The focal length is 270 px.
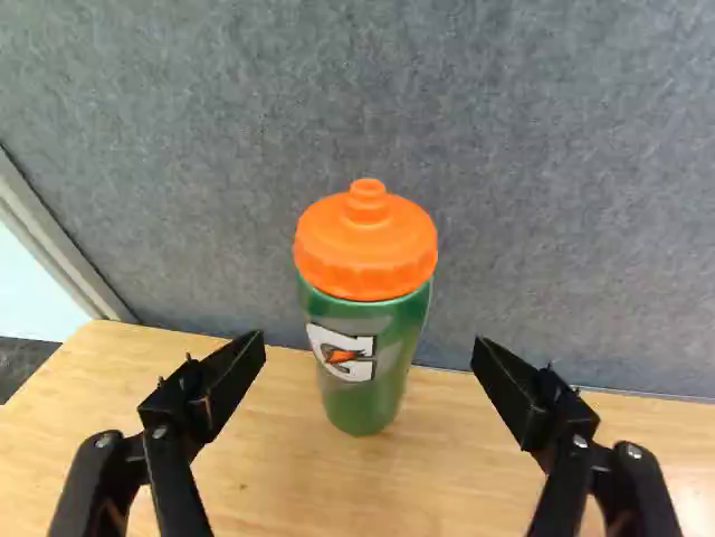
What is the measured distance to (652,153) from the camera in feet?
0.50

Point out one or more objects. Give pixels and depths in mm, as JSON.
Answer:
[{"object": "grey partition", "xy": [535, 168], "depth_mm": 167}, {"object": "green bottle", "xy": [380, 386], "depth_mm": 171}]

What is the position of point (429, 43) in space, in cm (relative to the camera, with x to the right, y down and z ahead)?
(3.1, -12.0, 13.4)

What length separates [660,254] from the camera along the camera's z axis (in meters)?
0.20

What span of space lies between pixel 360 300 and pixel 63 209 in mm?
316

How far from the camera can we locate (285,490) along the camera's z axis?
21.2cm

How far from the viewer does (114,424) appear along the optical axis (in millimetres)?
240

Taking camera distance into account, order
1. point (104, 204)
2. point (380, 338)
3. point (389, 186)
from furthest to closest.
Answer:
point (104, 204) > point (389, 186) > point (380, 338)

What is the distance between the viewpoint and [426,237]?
119 millimetres

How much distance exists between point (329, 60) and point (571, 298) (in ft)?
0.85

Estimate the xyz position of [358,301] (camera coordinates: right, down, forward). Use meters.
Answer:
(-0.004, 0.010, 0.116)

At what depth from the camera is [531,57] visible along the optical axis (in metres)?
0.13

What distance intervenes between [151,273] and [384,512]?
319mm

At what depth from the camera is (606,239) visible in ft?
0.64

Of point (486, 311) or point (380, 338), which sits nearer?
point (380, 338)

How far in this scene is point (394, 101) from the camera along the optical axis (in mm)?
153

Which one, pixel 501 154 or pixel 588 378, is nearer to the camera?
pixel 501 154

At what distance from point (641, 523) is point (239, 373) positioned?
173 millimetres
